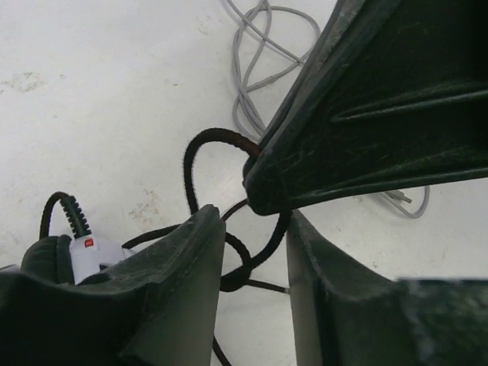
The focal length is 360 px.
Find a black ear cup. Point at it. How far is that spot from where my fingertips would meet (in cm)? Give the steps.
Where the fingertips would meet: pixel (251, 212), depth ≈ 14.9 cm
Black ear cup: pixel (45, 263), depth ≈ 15.5 cm
Forward = object depth - fingertip depth = 15.5 - 14.9 = 0.6 cm
Right of the fingertips ≈ -9.0 cm
Down from the fingertips ≈ 2.3 cm
Distance = √(forward² + right² + down²) = √(0.6² + (-9.0)² + 2.3²) = 9.3 cm
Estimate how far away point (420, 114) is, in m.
0.10
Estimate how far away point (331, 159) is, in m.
0.11
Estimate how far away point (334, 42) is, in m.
0.10
